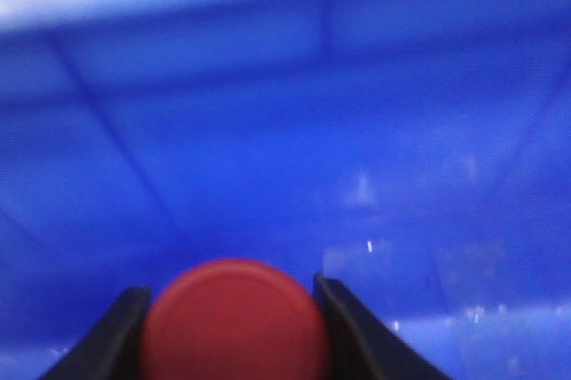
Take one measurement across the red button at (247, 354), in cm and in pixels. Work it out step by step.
Real size ≈ 3.5 cm
Opposite edges: (141, 354), (329, 354)
Size in pixels = 329 - 141 = 188 px
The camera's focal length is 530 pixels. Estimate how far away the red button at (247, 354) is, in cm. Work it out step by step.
Distance = focal length * real size / size in pixels = 530 * 3.5 / 188 = 9.9 cm
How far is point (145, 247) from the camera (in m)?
0.262
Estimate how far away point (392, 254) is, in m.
0.251
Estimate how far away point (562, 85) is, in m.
0.174
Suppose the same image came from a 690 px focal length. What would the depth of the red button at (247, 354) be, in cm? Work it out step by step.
Distance = focal length * real size / size in pixels = 690 * 3.5 / 188 = 12.8 cm
